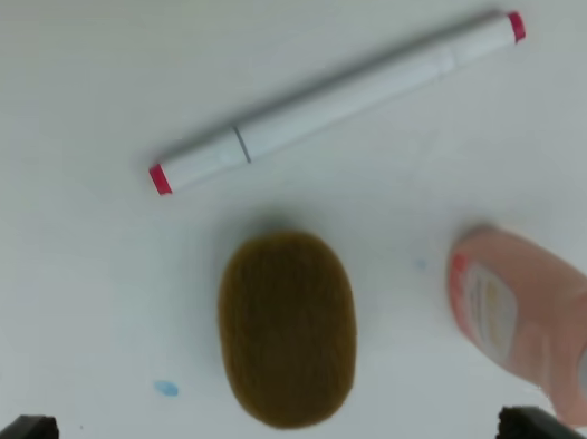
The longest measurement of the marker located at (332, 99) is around 0.151 m.
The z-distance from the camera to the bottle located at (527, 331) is 0.230 m.
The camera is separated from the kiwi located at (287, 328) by 0.248 m.
